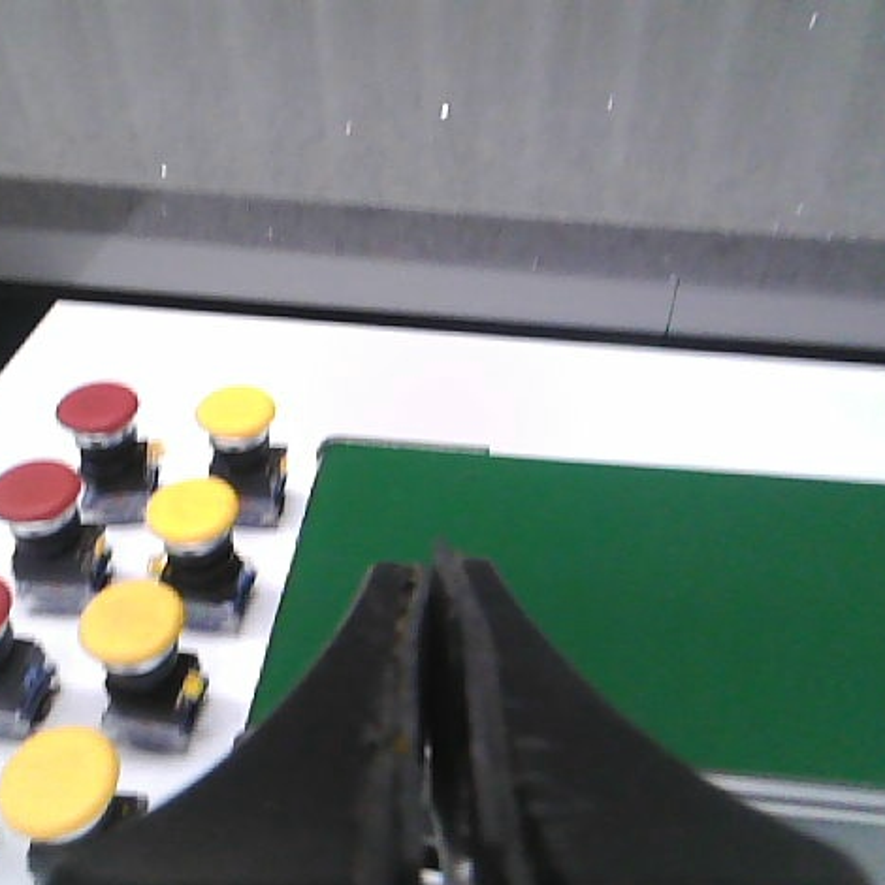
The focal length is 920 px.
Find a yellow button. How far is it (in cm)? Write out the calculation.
Pixel: (57, 786)
Edge pixels: (22, 745), (97, 820)
Apparent size = sqrt((97 - 22)^2 + (820 - 745)^2) = 106 px
Actual size ≈ 3.7 cm
Distance from the camera = focal length * actual size / apparent size = 920 * 3.7 / 106 = 32.1 cm
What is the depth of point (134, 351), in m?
0.60
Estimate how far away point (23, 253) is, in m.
0.63
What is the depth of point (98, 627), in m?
0.35
